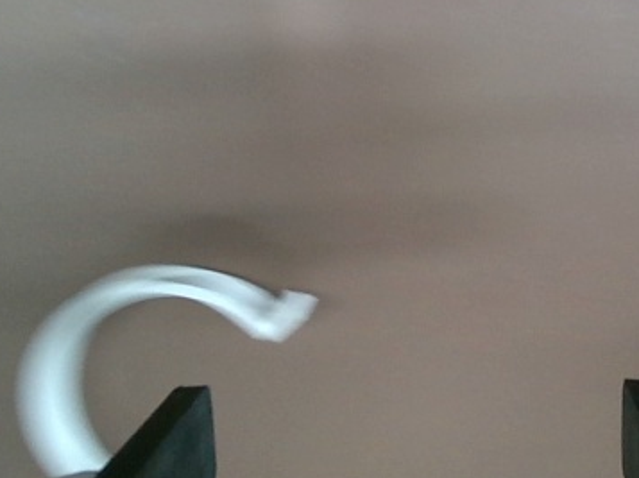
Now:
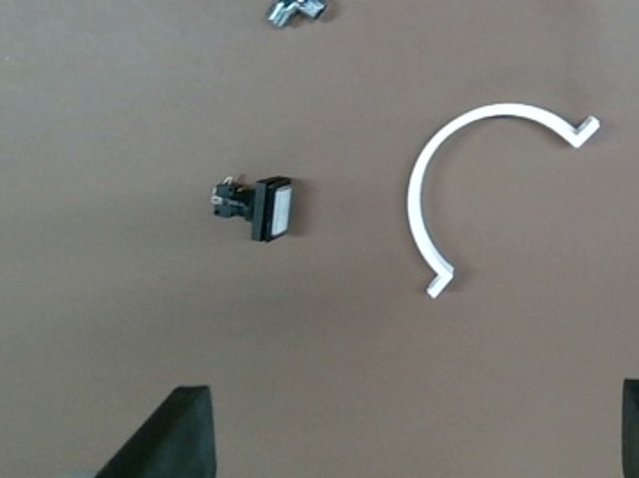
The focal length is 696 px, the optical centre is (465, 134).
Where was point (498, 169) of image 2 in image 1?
[174, 347]
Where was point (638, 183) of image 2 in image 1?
[359, 373]
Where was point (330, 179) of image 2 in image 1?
out of view
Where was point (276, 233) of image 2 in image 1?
out of view
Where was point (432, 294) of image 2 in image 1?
out of view
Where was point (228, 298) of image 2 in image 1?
out of view
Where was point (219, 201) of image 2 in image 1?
out of view
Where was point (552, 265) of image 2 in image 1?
[248, 467]
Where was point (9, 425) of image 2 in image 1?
out of view
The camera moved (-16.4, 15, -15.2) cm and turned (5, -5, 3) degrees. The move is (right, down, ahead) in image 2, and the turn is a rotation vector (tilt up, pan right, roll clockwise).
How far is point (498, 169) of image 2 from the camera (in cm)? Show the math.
In image 1: (174, 347)
Lens distortion: small
Corrected for the turn = (174, 347) rotated by (-5, 5, -3) degrees = (248, 421)
Disparity in y = 421 - 169 = 252 px
Pixels from centre = 421 - 134 = 287 px
Depth = (focal length × move down - pixels from centre × move ahead) / disparity = (696 × 15 - 287 × (-15.2)) / 252 = (10440 - (-4362.4)) / 252 = 14802.4 / 252 = 58.7 cm
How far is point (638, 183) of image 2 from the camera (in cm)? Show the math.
In image 1: (359, 373)
Lens distortion: small
Corrected for the turn = (359, 373) rotated by (-5, 5, -3) degrees = (432, 445)
Disparity in y = 445 - 183 = 262 px
Pixels from centre = 445 - 134 = 311 px
Depth = (focal length × move down - pixels from centre × move ahead) / disparity = (696 × 15 - 311 × (-15.2)) / 262 = (10440 - (-4727.2)) / 262 = 15167.2 / 262 = 57.9 cm
